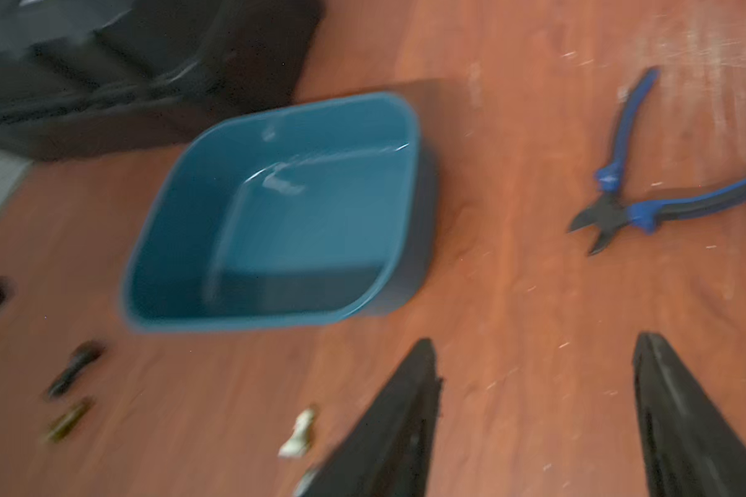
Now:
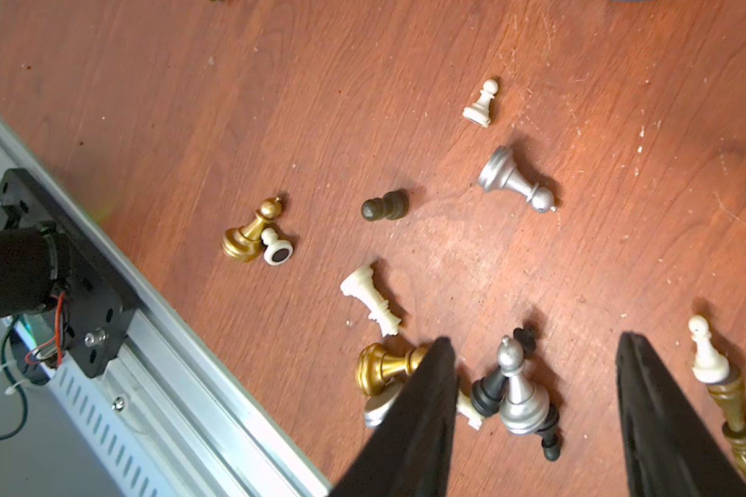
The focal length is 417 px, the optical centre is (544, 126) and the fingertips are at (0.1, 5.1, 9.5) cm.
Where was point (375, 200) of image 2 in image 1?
out of view
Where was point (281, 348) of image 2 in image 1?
out of view
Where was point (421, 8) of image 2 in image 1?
[250, 375]
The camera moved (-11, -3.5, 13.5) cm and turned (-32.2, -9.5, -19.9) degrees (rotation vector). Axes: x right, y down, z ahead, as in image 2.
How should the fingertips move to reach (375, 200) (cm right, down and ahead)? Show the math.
Match in image 1: out of view, so can't triangulate
Depth by eye ≈ 23.7 cm
Right of the camera ≈ -9.6 cm
Down from the camera ≈ 3.9 cm
From the fingertips = (right, down, depth) - fingertips = (-9.6, 3.9, 23.7) - (0.1, 5.1, 9.5) = (-9.7, -1.2, 14.2) cm
Would the fingertips close on that exact spot? no
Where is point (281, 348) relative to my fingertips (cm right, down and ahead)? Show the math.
Match in image 1: out of view, so can't triangulate
Depth by eye ≈ 27.9 cm
Right of the camera ≈ -17.6 cm
Down from the camera ≈ 13.8 cm
From the fingertips = (right, down, depth) - fingertips = (-17.6, 13.8, 27.9) - (0.1, 5.1, 9.5) = (-17.7, 8.7, 18.4) cm
Would the fingertips close on that exact spot? no
